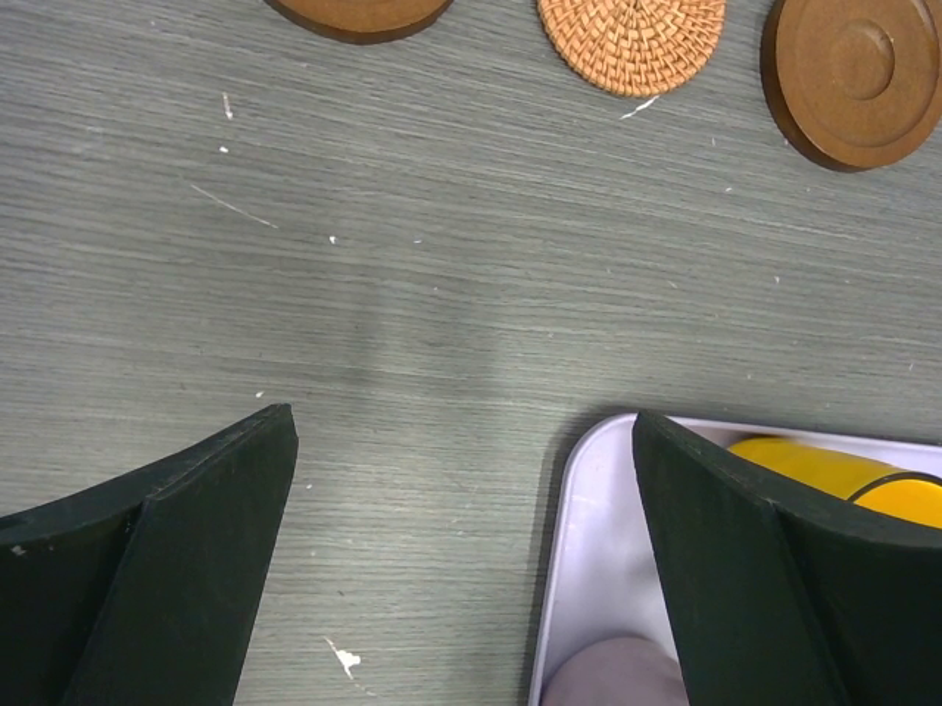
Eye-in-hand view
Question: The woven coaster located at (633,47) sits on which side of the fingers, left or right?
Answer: right

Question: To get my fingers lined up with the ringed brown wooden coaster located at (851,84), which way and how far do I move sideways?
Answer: right by 196 mm

